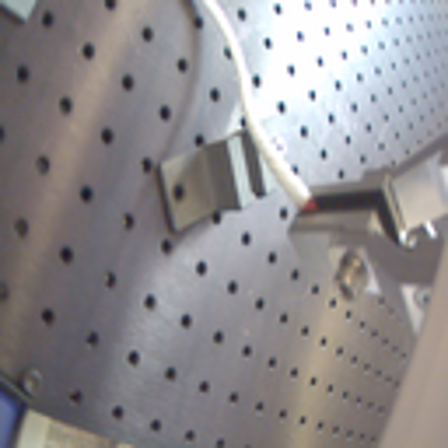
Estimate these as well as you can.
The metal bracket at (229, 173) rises 1.1 inches from the work surface.
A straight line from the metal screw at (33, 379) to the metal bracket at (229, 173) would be 5.0 inches long.
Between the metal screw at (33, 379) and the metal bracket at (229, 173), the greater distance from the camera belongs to the metal bracket.
